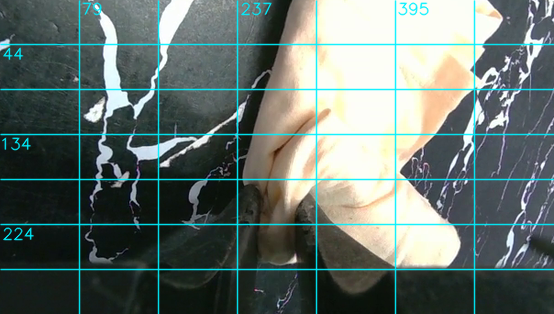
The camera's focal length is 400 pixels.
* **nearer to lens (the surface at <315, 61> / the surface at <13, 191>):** the surface at <13, 191>
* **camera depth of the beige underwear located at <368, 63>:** 15 centimeters
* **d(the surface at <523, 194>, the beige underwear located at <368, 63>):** 26 centimeters
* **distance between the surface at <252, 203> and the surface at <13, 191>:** 7 centimeters
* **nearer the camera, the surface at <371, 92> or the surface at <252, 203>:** the surface at <252, 203>
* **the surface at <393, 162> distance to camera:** 17 centimeters
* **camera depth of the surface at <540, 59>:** 26 centimeters
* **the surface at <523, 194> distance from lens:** 33 centimeters
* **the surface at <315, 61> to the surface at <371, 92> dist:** 3 centimeters
